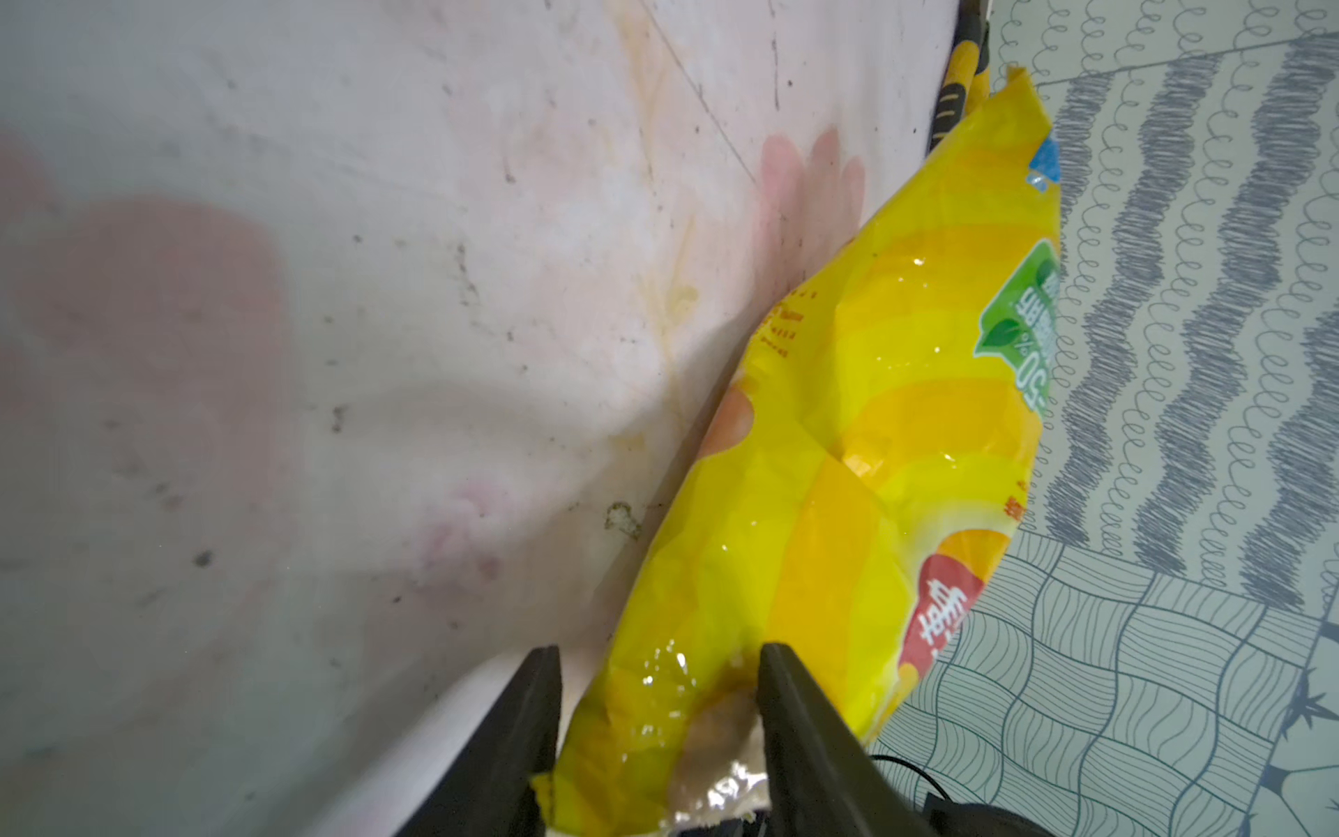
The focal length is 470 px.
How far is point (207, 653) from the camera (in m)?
0.064
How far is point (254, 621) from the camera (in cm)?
6.7
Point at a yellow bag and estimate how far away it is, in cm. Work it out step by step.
Position in the image: (869, 434)
Edge pixels: (715, 417), (999, 561)
Size in the image = √((999 − 715)² + (561 − 417)²) = 318 px
Actual size ≈ 8.6 cm
Depth = focal length × actual size ÷ size in the image = 470 × 8.6 ÷ 318 = 12.7 cm
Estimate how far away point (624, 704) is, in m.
0.086
